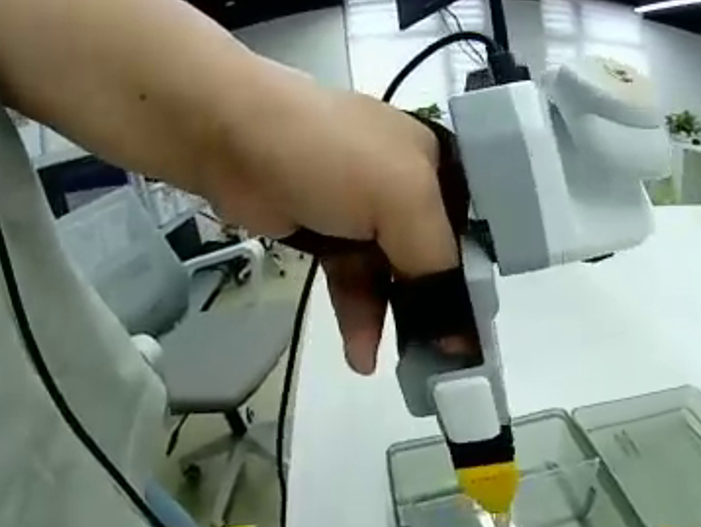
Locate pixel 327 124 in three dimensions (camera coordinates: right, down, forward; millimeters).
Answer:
(-9, -44, 127)

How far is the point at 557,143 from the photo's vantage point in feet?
0.381

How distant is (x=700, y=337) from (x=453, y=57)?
3958mm

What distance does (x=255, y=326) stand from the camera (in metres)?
1.145

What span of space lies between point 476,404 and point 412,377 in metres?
0.031

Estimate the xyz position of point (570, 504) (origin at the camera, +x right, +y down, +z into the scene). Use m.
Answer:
(0.131, 0.144, 0.192)

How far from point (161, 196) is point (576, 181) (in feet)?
8.553

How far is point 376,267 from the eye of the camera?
0.173m

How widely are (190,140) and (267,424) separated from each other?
4.568 ft

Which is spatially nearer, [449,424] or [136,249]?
[449,424]

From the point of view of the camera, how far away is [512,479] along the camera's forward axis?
147 millimetres

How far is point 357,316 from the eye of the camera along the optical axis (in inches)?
6.91

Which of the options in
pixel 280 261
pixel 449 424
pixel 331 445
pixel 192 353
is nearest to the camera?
pixel 449 424

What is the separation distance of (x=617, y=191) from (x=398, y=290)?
0.270ft

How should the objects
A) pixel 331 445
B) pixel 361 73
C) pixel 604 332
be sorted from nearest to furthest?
pixel 331 445
pixel 604 332
pixel 361 73

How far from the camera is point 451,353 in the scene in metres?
0.139

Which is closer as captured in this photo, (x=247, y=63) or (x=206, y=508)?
(x=247, y=63)

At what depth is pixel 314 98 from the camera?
12.8 cm

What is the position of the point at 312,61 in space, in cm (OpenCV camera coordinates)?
(-46.5, -202.7, 378.3)

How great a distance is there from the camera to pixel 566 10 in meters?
3.437

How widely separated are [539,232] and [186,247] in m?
3.028

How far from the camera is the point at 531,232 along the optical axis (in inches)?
4.63

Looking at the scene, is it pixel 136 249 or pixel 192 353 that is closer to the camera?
pixel 192 353
